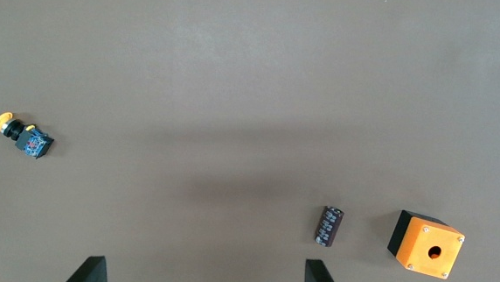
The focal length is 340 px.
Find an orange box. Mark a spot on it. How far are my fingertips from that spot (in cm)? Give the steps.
Where the fingertips would meet: pixel (208, 267), depth ≈ 16.4 cm
Orange box: pixel (426, 246), depth ≈ 52.0 cm
Ahead = object depth − fingertip depth = 52.0 − 16.4 = 35.6 cm
Right of the fingertips ≈ 31.3 cm
Down from the fingertips ≈ 9.9 cm
Distance = √(ahead² + right² + down²) = √(35.6² + 31.3² + 9.9²) = 48.4 cm
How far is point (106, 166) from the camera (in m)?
0.556
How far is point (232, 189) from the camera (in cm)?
56.5
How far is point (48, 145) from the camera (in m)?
0.541
